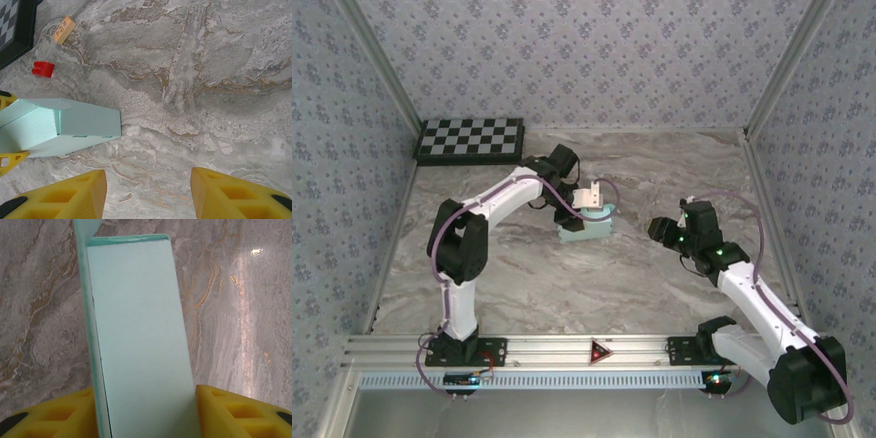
tool tip to the paper box at (137,324), distance please
[millimeters]
=> The distance from the fingertips to the paper box at (137,324) is 40 millimetres.
